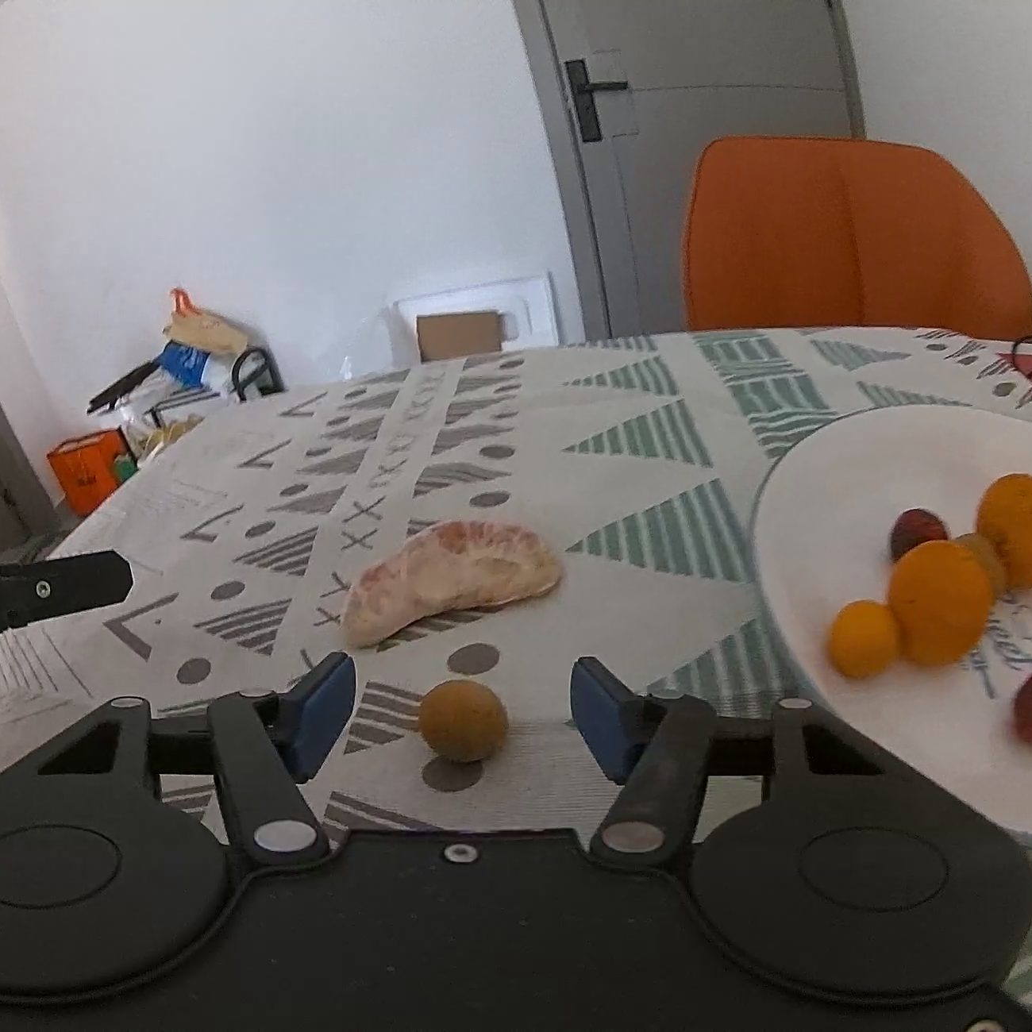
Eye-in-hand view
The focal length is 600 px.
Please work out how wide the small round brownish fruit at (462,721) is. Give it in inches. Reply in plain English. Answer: To fit around the small round brownish fruit at (462,721), the fingers should spread 1.0 inches.
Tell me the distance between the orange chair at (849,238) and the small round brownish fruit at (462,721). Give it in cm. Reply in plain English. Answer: The real-world distance between the orange chair at (849,238) and the small round brownish fruit at (462,721) is approximately 71.2 centimetres.
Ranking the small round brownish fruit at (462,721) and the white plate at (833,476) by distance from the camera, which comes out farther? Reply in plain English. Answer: Of the small round brownish fruit at (462,721) and the white plate at (833,476), the one sitting further away is the white plate.
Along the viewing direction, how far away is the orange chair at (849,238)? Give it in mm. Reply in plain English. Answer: In camera coordinates, the orange chair at (849,238) has a depth of 533 millimetres.
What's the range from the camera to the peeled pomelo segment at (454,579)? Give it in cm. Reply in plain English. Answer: The estimated depth of the peeled pomelo segment at (454,579) from the camera is 22.9 centimetres.
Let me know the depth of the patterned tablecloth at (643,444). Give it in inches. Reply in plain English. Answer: The distance from the camera to the patterned tablecloth at (643,444) is 11.5 inches.
